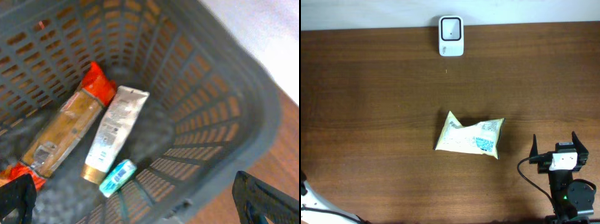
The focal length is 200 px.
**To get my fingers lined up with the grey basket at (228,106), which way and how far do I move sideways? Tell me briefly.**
About 4.6 in to the right.

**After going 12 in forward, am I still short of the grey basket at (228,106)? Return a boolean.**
false

